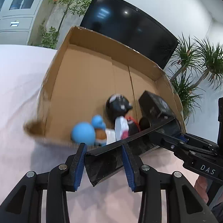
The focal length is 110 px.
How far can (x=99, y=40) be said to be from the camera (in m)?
0.331

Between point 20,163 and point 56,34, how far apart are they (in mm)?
1270

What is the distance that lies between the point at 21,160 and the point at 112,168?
6.04 inches

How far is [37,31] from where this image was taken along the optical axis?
0.673 metres

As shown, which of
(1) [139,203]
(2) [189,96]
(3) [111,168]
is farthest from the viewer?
(2) [189,96]

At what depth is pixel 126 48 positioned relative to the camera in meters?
0.366

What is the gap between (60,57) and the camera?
232 millimetres

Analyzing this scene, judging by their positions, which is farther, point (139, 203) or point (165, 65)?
point (165, 65)

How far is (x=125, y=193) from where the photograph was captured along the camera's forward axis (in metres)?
0.179

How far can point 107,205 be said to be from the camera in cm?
14.6

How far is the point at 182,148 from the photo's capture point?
12.2 cm

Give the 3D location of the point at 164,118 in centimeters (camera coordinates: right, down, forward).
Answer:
(14.9, 1.7, 28.9)

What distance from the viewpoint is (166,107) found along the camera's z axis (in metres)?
0.331

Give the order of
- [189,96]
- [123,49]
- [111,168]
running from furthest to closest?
1. [189,96]
2. [123,49]
3. [111,168]

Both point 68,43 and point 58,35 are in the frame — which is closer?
point 68,43

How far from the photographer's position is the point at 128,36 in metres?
0.925

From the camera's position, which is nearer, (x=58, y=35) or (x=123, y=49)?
(x=123, y=49)

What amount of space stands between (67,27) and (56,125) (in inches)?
47.99

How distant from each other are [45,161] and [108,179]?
0.407ft

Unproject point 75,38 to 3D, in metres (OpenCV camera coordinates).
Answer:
(-0.113, -0.249, 0.304)

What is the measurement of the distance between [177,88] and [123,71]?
111.0 centimetres

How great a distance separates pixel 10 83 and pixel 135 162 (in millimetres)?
379

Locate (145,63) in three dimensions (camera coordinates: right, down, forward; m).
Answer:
(0.145, -0.201, 0.422)
